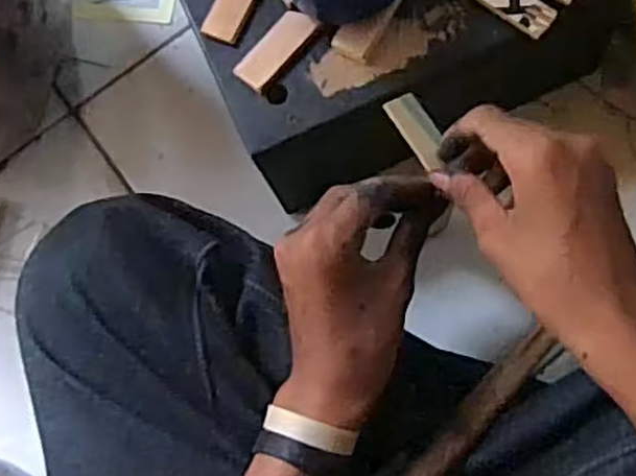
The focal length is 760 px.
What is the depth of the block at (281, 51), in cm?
48.9
